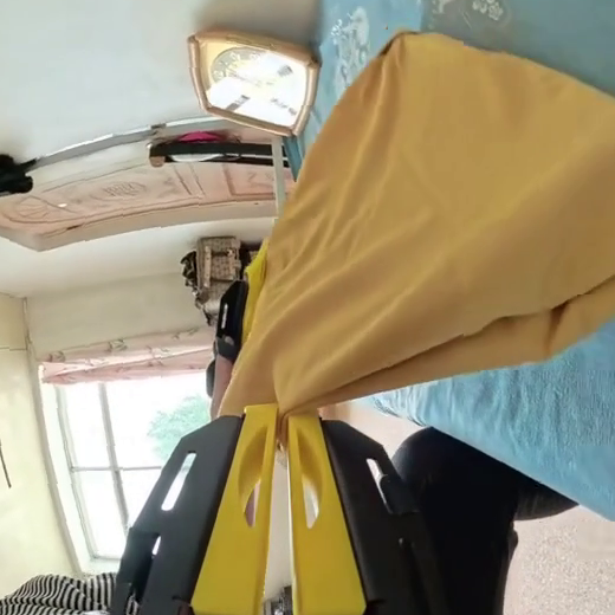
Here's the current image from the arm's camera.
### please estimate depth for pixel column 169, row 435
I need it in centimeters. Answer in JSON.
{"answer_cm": 395.3}

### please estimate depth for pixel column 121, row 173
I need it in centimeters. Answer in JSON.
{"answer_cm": 187.4}

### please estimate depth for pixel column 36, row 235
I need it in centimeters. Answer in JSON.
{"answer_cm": 243.3}

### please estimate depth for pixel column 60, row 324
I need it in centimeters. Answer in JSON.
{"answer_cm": 365.5}

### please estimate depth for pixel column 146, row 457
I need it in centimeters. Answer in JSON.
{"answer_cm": 391.9}

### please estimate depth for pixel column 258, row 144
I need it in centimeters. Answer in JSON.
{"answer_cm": 168.0}

